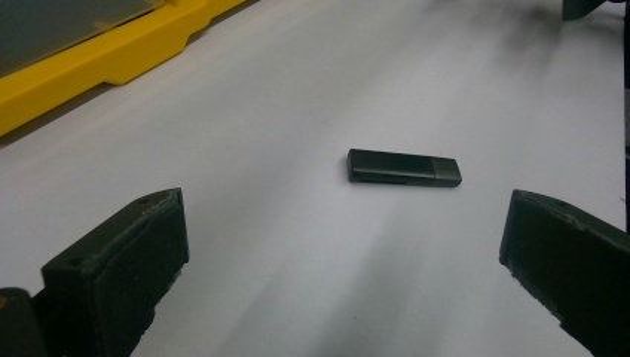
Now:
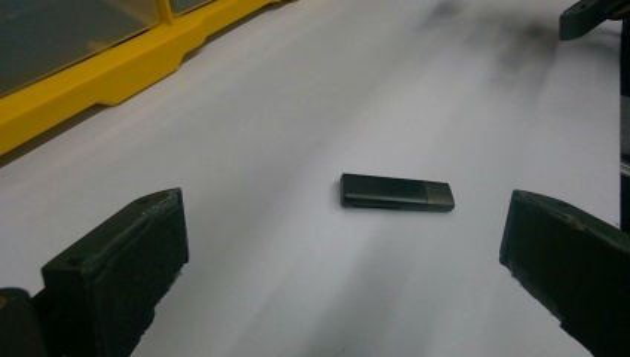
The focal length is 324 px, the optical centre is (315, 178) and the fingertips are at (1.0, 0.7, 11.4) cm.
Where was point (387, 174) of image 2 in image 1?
[395, 150]
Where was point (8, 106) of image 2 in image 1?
[13, 82]
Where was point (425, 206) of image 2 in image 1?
[433, 180]
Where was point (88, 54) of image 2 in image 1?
[93, 33]
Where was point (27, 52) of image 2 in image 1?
[34, 29]
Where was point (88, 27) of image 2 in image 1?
[94, 6]
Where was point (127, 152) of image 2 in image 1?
[134, 131]
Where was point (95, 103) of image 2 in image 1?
[102, 82]
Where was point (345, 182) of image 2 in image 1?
[352, 157]
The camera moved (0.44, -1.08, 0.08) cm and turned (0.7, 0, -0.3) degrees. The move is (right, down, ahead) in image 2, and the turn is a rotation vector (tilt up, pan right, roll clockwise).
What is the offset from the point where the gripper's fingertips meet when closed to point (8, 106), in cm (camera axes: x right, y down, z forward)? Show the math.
Match in image 1: (13, 82)
Lens distortion: small
Without the rotation = (13, 82) rotated by (-0.7, 0, 0.3) degrees = (15, 85)
Shift in y = 85 − 106 = -21 px
Pixels from centre = 85 − 178 = -93 px
Depth = (focal length × move down − pixels from centre × move ahead) ÷ shift = (324 × (-1.08) − (-93) × 0.08) ÷ (-21) = (-349.92 − (-7.44)) ÷ (-21) = -342.48 ÷ (-21) = 16.3 cm
Right of the camera ≈ -15.6 cm
Down from the camera ≈ -3.7 cm
Offset = (right, down, depth) − fingertips = (-15.6, -3.7, 16.3) − (1.0, 0.7, 11.4) = (-16.6, -4.4, 4.9) cm
If I closed now, would that point be between the fingertips? no
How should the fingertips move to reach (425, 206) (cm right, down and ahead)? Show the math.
Match in image 1: (433, 180)
Lens distortion: small
Without the rotation = (433, 180) rotated by (-0.7, 0, 0.3) degrees = (433, 185)
Shift in y = 185 − 206 = -21 px
Pixels from centre = 185 − 178 = 7 px
Depth = (focal length × move down − pixels from centre × move ahead) ÷ shift = (324 × (-1.08) − 7 × 0.08) ÷ (-21) = (-349.92 − 0.56) ÷ (-21) = -350.48 ÷ (-21) = 16.7 cm
Right of the camera = (x − centre x) × depth ÷ focal length = (425 − 315) × 16.7 ÷ 324 = 5.7 cm
Down from the camera = (y − centre y) × depth ÷ focal length = (206 − 178) × 16.7 ÷ 324 = 1.4 cm
Offset = (right, down, depth) − fingertips = (5.7, 1.4, 16.7) − (1.0, 0.7, 11.4) = (4.7, 0.7, 5.3) cm
If I closed now, would that point be between the fingertips? no
